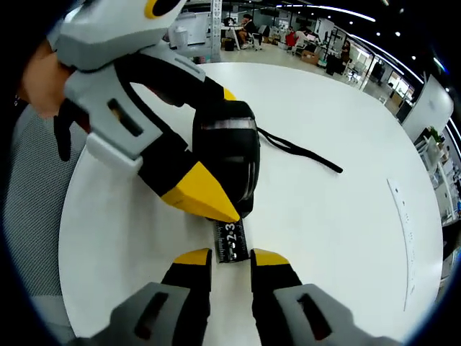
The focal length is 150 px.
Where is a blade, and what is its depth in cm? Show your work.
Location: (231, 242)
Opposite edges: (215, 243), (245, 239)
Span in the image = √((245 - 215)² + (243 - 239)²) = 30 px
True span ≈ 2.5 cm
Distance from the camera = focal length × true span / span in the image = 150 × 2.5 / 30 = 12.5 cm
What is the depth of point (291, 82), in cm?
31.2
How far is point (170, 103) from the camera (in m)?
0.13
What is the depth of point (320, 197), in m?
0.15
